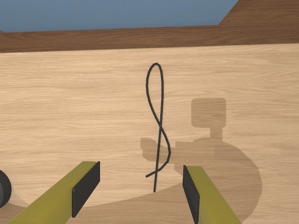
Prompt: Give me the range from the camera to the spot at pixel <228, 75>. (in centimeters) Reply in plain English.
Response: The depth is 28.9 cm.

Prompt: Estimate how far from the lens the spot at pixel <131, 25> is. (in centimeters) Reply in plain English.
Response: Depth: 90.1 cm.

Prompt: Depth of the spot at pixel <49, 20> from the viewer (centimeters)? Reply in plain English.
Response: It's about 82.7 cm away.

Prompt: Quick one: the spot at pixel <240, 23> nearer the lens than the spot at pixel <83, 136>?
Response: no

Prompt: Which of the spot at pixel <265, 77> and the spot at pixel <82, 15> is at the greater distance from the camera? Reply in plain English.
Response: The spot at pixel <82, 15> is more distant.

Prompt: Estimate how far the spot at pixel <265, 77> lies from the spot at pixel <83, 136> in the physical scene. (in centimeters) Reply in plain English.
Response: ~36.2 cm

